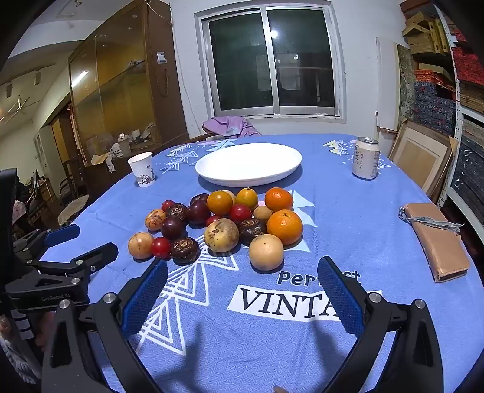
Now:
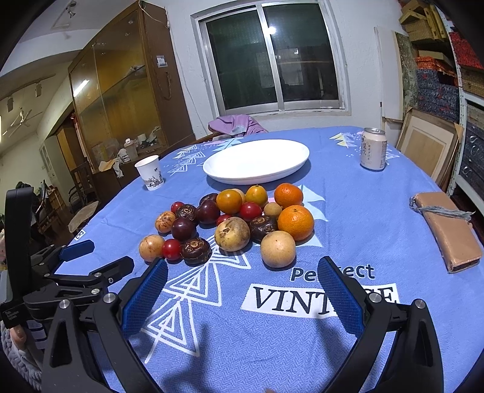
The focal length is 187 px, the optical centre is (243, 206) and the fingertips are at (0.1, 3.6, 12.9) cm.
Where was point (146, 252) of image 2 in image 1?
[135, 249]
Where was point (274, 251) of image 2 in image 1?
[262, 254]
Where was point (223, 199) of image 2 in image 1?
[214, 200]
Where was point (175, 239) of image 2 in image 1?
[165, 238]
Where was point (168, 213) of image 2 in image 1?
[159, 211]
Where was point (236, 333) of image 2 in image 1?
[222, 333]
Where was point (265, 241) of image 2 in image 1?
[254, 244]
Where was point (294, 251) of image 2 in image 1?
[282, 255]
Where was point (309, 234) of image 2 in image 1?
[297, 239]
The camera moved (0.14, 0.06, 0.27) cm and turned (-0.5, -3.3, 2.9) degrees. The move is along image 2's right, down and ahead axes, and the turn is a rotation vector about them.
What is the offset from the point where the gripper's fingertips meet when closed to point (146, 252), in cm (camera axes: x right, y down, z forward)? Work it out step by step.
Match in image 1: (135, 249)
Lens distortion: too large to triangulate
Depth ~ 23.5 cm
Right of the camera ~ -13.9 cm
Down from the camera ~ 6.6 cm
Offset = (right, down, depth) - fingertips = (-13.9, 6.6, 23.5) - (0.1, 3.6, 12.9) = (-14.0, 3.0, 10.6) cm
Would the fingertips close on that exact spot? no
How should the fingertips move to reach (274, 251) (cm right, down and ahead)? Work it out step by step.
Match in image 1: (262, 254)
Lens distortion: small
Corrected for the turn = (262, 254) rotated by (0.5, 3.3, -2.9) degrees = (275, 251)
Parallax in x = 275 - 274 = 1 px, too small to triangulate
Depth ~ 19.7 cm
Right of the camera ~ 3.3 cm
Down from the camera ~ 4.9 cm
Offset = (right, down, depth) - fingertips = (3.3, 4.9, 19.7) - (0.1, 3.6, 12.9) = (3.2, 1.3, 6.8) cm
Would the fingertips close on that exact spot? no
